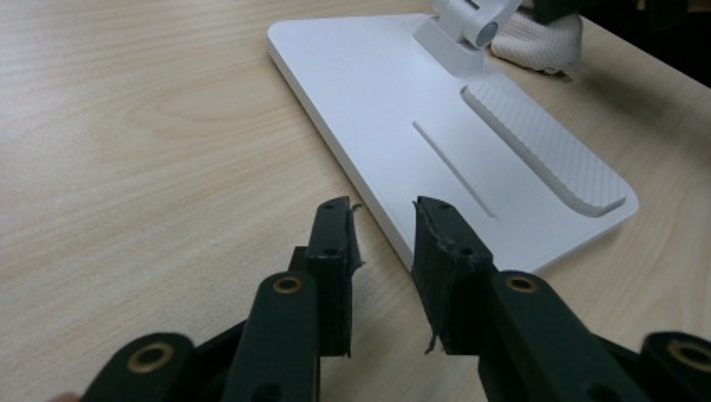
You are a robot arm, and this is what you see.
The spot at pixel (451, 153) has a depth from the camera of 6 in.
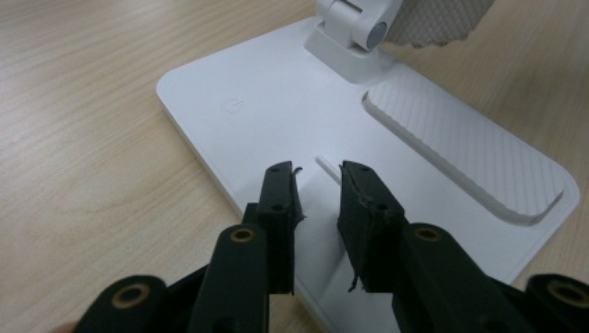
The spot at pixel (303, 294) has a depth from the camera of 4 in.
